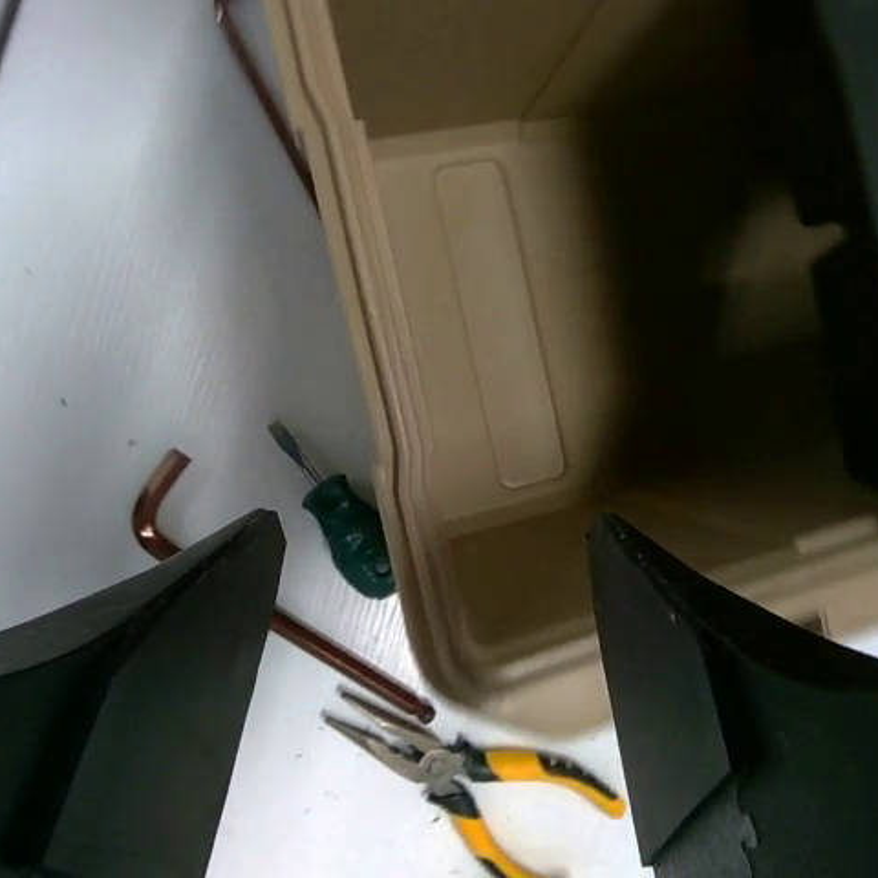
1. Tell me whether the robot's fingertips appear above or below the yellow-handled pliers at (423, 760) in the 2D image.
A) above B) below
A)
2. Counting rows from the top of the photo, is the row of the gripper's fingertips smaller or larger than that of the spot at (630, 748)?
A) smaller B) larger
A)
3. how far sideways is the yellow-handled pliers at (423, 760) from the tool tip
Left by 0.014 metres
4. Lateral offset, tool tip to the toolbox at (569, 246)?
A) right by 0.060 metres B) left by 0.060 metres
A)
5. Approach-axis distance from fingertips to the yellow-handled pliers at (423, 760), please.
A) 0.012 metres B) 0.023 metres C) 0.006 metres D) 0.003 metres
B)
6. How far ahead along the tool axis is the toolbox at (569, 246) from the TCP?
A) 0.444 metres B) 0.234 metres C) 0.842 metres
B)
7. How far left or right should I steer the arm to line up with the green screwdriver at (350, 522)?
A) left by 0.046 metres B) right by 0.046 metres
A)
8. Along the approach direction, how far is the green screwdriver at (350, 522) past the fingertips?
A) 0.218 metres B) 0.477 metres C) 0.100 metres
C)
